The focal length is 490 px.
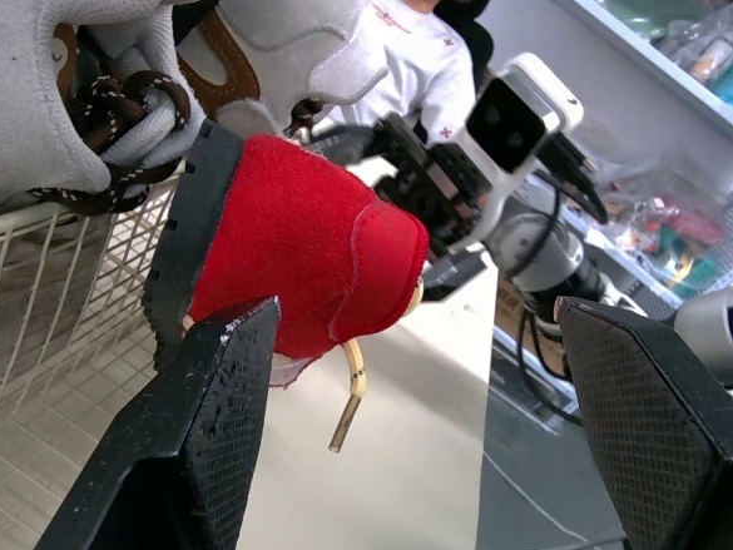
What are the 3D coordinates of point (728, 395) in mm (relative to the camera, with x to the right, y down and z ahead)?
(48, 16, 63)

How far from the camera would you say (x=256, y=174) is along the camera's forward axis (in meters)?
0.13

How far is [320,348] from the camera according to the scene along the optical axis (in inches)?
5.91

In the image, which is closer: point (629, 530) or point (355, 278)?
point (629, 530)

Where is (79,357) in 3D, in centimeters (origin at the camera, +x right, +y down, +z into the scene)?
(-14.9, 4.3, 25.8)

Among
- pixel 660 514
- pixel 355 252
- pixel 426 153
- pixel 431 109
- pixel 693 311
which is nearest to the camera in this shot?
pixel 660 514

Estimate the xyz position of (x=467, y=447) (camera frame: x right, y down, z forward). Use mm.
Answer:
(78, 132, 375)

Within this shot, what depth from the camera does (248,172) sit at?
5.24 inches

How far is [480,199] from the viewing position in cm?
26.7

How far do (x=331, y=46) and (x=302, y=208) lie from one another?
11.4 centimetres

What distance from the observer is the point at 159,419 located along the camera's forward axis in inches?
2.43

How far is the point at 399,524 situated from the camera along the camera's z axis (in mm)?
286

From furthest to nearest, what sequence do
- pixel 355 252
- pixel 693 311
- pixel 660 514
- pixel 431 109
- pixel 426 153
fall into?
pixel 431 109
pixel 693 311
pixel 426 153
pixel 355 252
pixel 660 514

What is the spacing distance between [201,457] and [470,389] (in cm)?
40.0

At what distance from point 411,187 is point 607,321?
19.7cm

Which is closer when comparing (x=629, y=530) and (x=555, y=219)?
(x=629, y=530)

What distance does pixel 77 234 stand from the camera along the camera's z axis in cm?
16.0

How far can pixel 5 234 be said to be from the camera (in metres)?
0.13

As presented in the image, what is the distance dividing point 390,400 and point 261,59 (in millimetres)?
247

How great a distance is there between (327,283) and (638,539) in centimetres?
8.9

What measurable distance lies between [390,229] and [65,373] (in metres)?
0.20

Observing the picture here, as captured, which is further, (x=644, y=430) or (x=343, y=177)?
(x=343, y=177)

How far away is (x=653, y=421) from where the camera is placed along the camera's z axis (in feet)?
0.22
